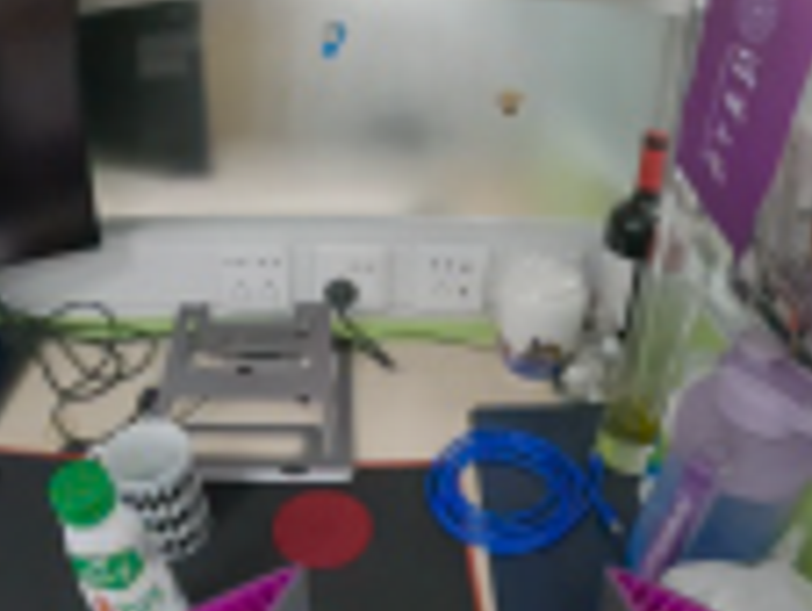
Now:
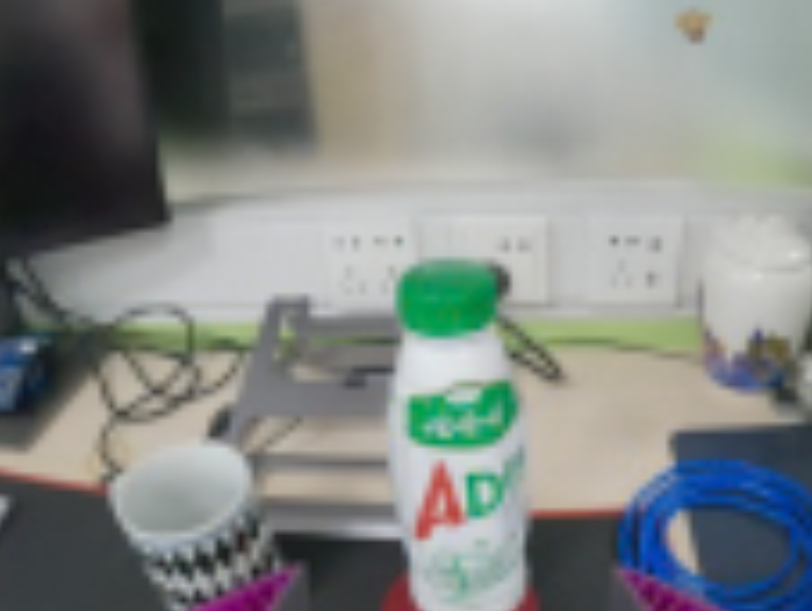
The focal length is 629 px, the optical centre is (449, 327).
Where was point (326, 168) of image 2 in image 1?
[220, 200]
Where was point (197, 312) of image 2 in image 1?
[117, 308]
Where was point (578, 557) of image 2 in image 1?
[399, 492]
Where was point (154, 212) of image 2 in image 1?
[89, 236]
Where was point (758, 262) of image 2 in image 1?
[537, 291]
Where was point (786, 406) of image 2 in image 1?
[558, 391]
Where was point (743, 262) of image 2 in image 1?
[526, 290]
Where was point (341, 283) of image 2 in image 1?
[231, 291]
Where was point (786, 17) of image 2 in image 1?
[589, 94]
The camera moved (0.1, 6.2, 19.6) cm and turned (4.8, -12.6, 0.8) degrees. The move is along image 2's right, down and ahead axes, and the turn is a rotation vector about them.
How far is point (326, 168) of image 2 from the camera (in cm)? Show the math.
In image 1: (220, 200)
Lens distortion: too large to triangulate
Depth by eye ≈ 58.1 cm
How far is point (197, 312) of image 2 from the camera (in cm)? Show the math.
In image 1: (117, 308)
Lens distortion: too large to triangulate
Depth by eye ≈ 63.7 cm
